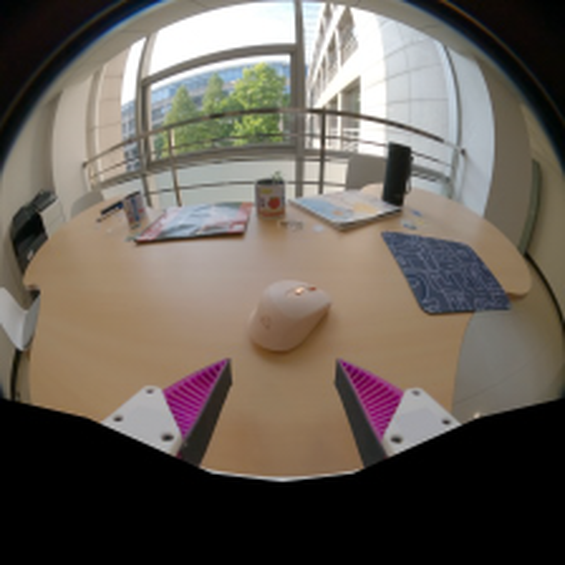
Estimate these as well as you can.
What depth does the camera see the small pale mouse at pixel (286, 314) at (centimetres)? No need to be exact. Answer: 24 centimetres
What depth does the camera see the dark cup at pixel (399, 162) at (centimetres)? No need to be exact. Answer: 54 centimetres
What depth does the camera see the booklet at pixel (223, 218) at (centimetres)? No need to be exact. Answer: 50 centimetres
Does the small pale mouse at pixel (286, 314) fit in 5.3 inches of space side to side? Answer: yes
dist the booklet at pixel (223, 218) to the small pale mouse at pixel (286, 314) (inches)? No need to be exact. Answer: 14 inches
